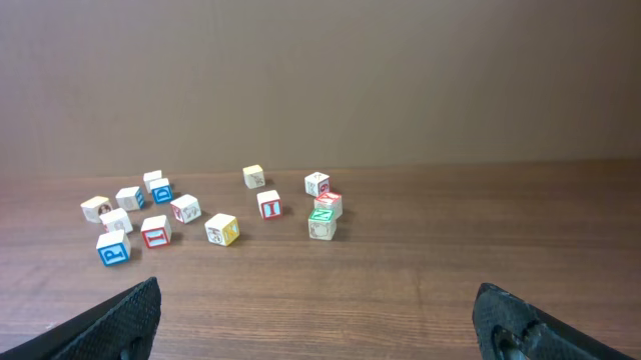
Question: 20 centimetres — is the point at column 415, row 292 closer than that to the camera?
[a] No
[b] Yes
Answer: [a] No

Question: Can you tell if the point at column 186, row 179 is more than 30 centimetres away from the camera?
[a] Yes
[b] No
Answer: [a] Yes

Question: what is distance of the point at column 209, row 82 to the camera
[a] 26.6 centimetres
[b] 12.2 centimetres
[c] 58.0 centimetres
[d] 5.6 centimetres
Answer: [c] 58.0 centimetres

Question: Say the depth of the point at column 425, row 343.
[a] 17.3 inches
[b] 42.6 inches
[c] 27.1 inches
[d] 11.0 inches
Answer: [d] 11.0 inches

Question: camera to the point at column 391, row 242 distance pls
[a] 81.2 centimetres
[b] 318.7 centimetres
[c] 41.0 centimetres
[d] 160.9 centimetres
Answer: [c] 41.0 centimetres

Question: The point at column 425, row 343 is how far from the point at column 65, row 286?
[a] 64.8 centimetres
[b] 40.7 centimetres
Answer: [b] 40.7 centimetres

